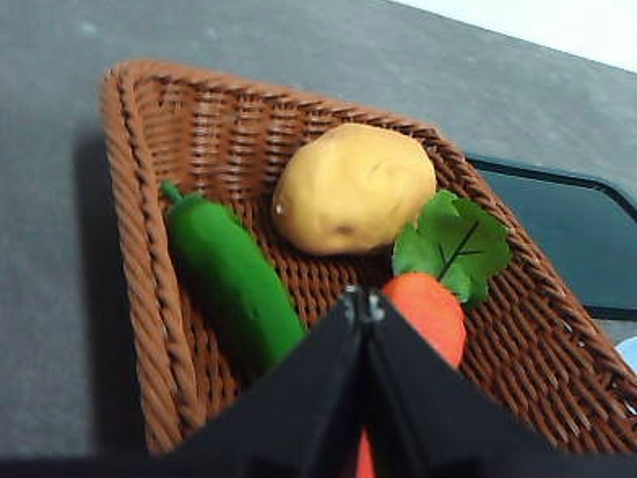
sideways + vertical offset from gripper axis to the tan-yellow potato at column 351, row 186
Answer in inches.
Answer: 0.2 inches to the left, 2.1 inches down
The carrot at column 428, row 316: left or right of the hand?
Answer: right
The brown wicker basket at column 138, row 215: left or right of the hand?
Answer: left
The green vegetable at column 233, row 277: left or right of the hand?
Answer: left
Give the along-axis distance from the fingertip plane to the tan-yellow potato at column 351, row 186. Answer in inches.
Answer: ~7.5 inches
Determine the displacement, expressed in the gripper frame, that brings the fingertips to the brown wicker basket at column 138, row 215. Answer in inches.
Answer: 2.9 inches to the left, 1.2 inches down, 4.3 inches forward
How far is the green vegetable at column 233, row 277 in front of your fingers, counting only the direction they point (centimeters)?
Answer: ~13.3 centimeters
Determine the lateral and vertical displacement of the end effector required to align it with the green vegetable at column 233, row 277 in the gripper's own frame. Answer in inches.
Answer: 2.0 inches to the left, 2.6 inches down
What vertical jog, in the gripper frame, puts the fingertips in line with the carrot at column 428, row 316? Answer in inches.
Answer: 3.4 inches down
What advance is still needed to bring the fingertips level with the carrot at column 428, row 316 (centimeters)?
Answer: ~13.8 centimeters
